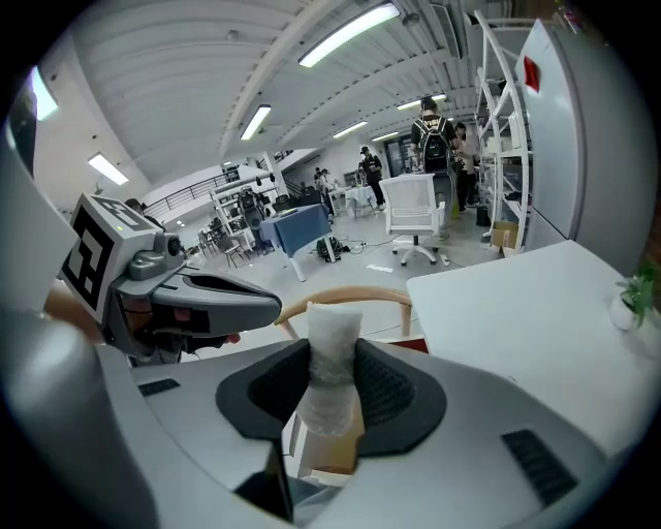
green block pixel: not visible
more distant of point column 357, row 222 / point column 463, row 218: point column 357, row 222
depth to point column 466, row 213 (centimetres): 239
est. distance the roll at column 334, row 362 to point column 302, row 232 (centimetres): 164
